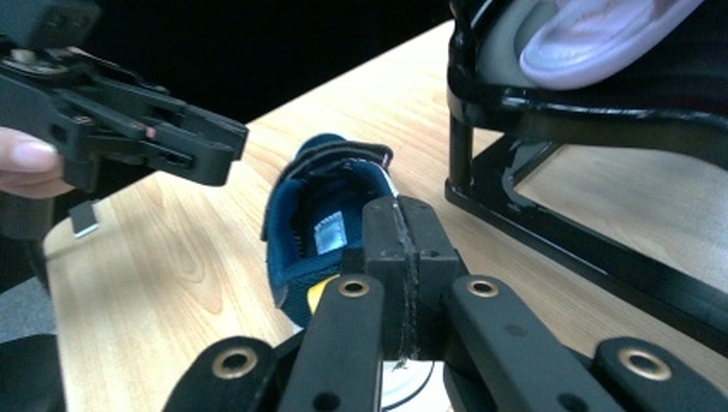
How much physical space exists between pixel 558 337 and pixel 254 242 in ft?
0.72

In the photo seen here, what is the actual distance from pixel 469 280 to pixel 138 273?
301 millimetres

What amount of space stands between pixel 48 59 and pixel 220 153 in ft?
0.37

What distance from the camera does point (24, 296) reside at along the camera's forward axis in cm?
117.0

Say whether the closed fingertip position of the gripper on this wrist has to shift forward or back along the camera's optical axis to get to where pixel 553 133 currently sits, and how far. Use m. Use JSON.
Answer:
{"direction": "forward", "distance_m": 0.066}

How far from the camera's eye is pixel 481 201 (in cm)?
27.0

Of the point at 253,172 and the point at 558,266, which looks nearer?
the point at 558,266

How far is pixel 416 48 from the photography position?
0.51m

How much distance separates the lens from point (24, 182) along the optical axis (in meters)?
0.20

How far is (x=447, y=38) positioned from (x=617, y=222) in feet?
1.20

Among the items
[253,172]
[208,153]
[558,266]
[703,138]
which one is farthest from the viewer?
[253,172]

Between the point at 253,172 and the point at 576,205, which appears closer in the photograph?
the point at 576,205

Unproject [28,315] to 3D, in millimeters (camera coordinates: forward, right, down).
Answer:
(1115, -1007, 331)

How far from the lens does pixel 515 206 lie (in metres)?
0.26

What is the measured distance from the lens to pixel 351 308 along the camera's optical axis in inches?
2.56

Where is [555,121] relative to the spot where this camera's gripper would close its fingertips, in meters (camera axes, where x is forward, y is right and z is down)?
(0.063, 0.082, -0.046)

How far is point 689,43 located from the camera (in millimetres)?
170

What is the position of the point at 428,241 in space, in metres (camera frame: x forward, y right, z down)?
(0.082, 0.014, 0.008)

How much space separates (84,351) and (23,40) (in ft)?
0.63

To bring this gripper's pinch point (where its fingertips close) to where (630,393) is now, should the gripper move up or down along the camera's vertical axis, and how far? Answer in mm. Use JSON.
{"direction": "down", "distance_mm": 19}

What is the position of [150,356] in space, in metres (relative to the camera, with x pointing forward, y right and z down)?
(0.239, -0.137, 0.098)

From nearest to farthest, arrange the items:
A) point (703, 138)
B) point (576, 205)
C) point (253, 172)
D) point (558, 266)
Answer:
point (703, 138), point (558, 266), point (576, 205), point (253, 172)

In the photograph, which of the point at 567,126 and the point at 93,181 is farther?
the point at 93,181

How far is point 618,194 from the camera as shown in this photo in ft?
0.88

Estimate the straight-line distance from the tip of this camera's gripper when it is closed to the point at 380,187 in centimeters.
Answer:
7.7

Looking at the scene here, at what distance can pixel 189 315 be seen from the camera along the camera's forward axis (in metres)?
0.26

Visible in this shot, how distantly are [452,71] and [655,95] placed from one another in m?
0.10
